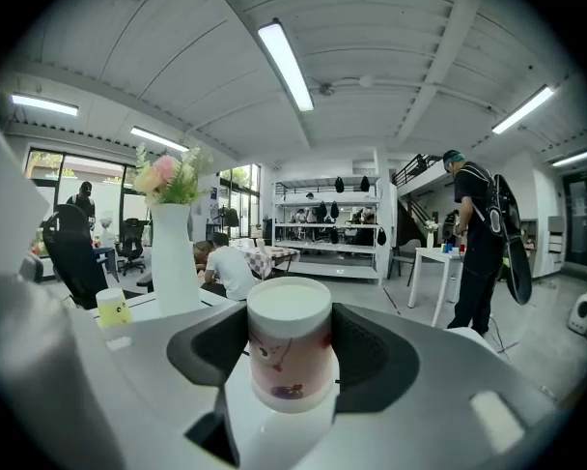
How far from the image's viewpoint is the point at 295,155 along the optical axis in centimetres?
313.3

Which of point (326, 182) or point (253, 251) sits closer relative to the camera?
point (253, 251)

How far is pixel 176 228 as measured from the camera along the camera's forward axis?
0.22 m

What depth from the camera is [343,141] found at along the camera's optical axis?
2.73 m

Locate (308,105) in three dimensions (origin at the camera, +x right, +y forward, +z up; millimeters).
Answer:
(198, 1504, 1654)

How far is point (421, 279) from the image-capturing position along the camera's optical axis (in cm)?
223.9

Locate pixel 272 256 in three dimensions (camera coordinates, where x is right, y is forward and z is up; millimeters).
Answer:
(-231, 1607, -243)

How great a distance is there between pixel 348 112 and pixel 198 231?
15.900 feet

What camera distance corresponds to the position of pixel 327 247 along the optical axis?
2.48m

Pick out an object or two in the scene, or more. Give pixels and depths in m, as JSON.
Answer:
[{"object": "printed cup", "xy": [289, 344], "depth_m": 0.072}]

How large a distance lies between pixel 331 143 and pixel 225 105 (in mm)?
2199

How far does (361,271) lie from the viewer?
2544 mm

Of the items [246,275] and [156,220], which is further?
[246,275]

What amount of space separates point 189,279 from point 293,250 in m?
1.75

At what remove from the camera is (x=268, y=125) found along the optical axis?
2348mm

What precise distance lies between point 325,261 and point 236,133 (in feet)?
10.96

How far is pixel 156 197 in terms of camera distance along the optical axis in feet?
0.59
